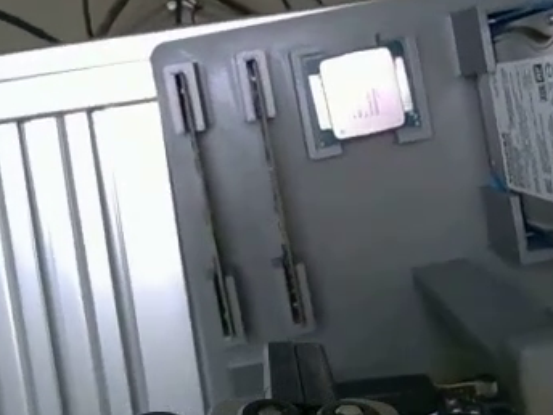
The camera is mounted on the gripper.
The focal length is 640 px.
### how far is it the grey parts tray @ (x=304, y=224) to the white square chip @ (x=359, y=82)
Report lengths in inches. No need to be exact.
approx. 3 in

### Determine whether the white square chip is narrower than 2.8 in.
yes

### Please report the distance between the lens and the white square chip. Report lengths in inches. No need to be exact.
approx. 13 in

